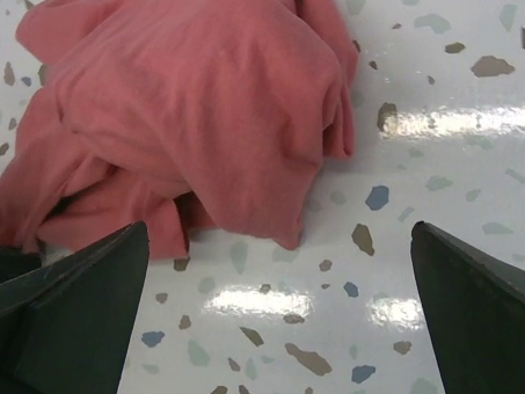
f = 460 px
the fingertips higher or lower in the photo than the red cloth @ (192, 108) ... lower
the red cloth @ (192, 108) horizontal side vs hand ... left
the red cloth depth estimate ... 8.0in
